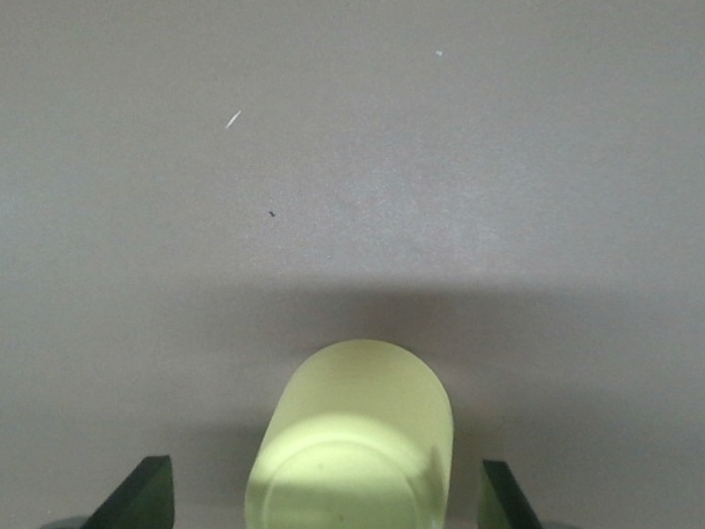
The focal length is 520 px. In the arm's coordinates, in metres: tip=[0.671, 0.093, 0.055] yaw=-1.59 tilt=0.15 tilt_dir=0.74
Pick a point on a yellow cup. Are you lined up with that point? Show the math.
Yellow cup: pixel (349, 482)
Spot straight below the gripper: (331, 473)
Error right in the picture ≈ 0.009 m
Error up in the picture ≈ 0.007 m
Picture right, in the arm's axes = (cos(yaw), sin(yaw)) = (cos(-1.59), sin(-1.59)) = (-0.019, -1.000)
Picture up, in the arm's axes = (-sin(yaw), cos(yaw)) = (1.000, -0.019)
Move = error right × picture right + error up × picture up = 0.009 × (-0.019, -1.000) + 0.007 × (1.000, -0.019) = (0.007, -0.009) m
Target = tip + move = (0.671, 0.093) + (0.007, -0.009) = (0.678, 0.084) m
Length of the move = √(0.007² + (-0.009)²) = 0.011 m
Lined up (within 0.02 m)? 0.011 < 0.02, so yes
